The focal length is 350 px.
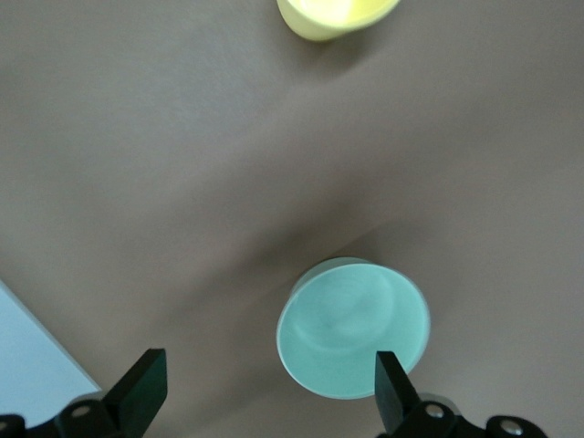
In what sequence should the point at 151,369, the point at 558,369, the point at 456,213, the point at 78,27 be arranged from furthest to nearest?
the point at 558,369
the point at 456,213
the point at 78,27
the point at 151,369

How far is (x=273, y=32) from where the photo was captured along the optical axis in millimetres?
251

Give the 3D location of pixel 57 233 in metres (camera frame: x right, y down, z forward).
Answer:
(-0.184, 0.008, 0.273)

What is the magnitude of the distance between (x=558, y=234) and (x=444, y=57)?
0.192m

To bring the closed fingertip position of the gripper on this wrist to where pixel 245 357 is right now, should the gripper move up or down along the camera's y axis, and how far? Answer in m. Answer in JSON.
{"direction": "down", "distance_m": 0.060}

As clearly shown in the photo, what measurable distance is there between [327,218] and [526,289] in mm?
208

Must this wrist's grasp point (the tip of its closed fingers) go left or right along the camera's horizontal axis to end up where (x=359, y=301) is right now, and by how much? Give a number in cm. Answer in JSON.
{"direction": "right", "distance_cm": 6.9}

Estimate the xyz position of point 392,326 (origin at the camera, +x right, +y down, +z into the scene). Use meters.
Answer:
(0.089, 0.094, 0.322)

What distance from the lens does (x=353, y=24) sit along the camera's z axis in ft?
0.573

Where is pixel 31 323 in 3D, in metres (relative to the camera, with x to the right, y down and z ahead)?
(-0.215, 0.082, 0.286)

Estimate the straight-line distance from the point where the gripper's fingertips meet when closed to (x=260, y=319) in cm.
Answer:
15.0

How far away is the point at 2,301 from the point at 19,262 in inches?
1.34

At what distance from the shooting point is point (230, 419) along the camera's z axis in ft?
1.107

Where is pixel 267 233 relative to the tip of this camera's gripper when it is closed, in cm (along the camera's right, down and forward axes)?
(-1.2, -5.4, 12.6)

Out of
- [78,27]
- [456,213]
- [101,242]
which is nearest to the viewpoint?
[78,27]

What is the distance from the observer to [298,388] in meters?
0.336

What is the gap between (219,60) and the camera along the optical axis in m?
0.252

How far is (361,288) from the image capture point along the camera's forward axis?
316 mm

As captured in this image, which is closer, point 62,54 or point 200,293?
point 62,54

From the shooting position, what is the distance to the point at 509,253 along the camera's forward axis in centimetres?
31.9

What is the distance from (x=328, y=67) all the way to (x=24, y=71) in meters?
0.213

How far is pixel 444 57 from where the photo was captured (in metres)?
0.267

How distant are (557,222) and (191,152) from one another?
323mm

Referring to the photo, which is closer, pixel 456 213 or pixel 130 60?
pixel 130 60

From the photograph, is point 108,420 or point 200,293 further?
point 200,293

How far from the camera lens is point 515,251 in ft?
1.048

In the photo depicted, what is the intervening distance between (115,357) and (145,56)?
24.8 cm
